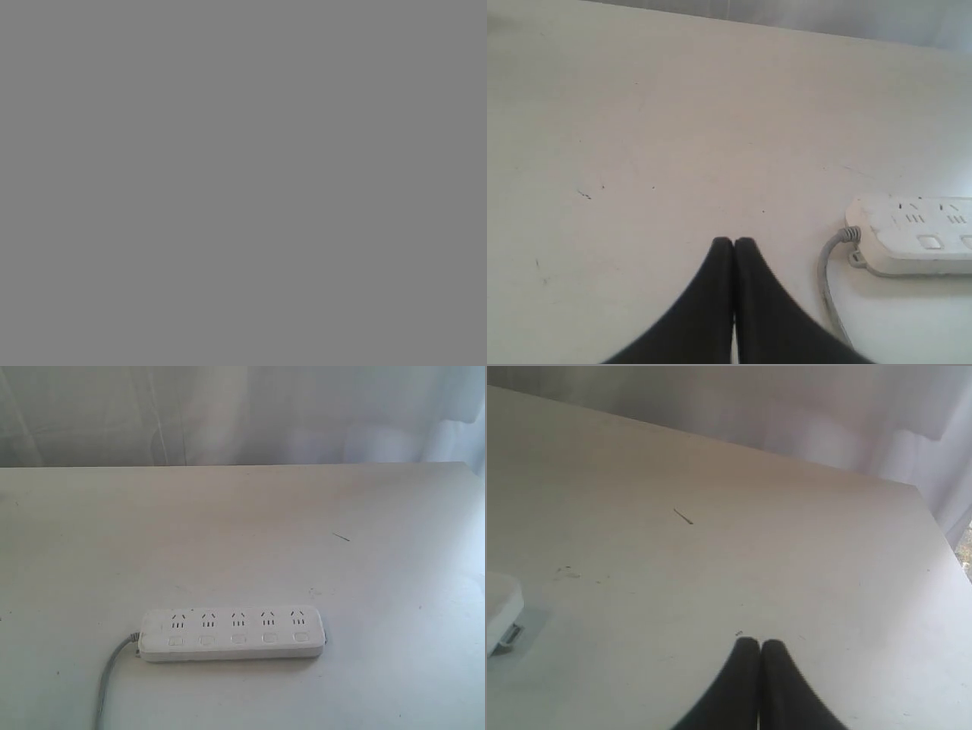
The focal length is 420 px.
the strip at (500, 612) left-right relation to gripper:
Left
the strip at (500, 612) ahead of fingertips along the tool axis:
15.2 cm
